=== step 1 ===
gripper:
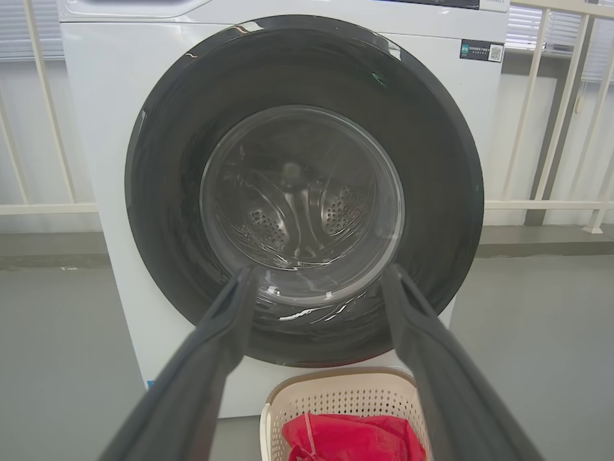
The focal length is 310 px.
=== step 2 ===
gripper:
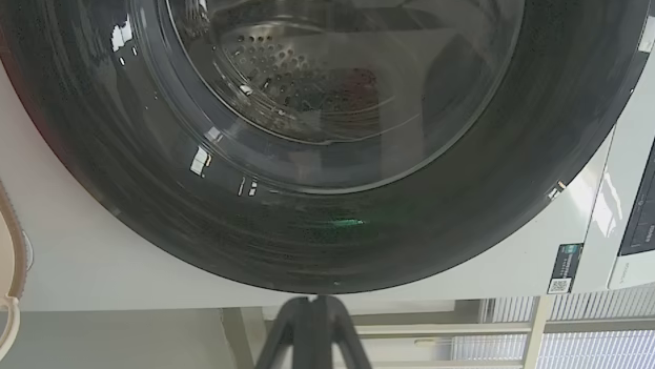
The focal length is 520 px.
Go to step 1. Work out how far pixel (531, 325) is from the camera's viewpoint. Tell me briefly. Roughly 96.1 cm.
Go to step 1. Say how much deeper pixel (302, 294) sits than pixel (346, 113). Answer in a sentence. I'd say 11.2 cm.
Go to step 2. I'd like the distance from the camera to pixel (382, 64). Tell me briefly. Depth: 47.5 cm.
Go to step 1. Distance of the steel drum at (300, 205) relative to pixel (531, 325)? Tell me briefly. Roughly 93.1 cm.
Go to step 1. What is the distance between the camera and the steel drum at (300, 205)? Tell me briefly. 54.0 cm or so.
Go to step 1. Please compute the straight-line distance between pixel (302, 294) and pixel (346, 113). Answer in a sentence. My estimate is 30.8 cm.
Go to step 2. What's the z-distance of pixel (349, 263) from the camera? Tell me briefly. Maybe 49.1 cm.
